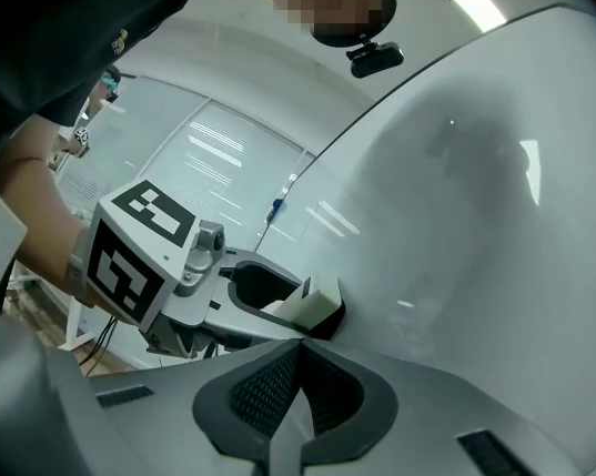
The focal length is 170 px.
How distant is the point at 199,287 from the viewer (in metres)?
0.100

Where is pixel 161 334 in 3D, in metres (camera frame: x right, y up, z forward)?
(-0.098, -0.065, 0.089)

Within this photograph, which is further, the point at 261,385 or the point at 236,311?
the point at 236,311

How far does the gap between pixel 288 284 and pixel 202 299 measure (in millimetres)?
97

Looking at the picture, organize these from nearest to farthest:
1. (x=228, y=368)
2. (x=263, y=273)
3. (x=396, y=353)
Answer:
(x=228, y=368)
(x=396, y=353)
(x=263, y=273)

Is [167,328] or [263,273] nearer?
[167,328]

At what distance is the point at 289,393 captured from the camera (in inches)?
2.91

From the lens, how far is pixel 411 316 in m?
0.085

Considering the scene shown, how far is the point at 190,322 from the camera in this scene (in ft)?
0.265

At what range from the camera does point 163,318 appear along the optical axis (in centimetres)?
8.0

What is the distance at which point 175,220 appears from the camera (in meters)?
0.095

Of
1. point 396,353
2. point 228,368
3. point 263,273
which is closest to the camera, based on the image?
point 228,368

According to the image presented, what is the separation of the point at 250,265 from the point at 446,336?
165 millimetres

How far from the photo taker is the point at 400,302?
9.7 cm

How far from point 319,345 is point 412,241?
0.334 feet

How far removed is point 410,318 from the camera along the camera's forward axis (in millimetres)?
85

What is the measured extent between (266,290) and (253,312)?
0.226 feet

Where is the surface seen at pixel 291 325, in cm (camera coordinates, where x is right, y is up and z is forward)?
(-0.6, -6.7, 11.8)

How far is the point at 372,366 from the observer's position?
0.058 metres

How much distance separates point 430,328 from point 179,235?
15.4 centimetres

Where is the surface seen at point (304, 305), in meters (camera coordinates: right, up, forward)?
(0.005, -0.054, 0.127)

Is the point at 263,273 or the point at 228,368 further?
the point at 263,273

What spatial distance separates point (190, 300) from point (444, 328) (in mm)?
147
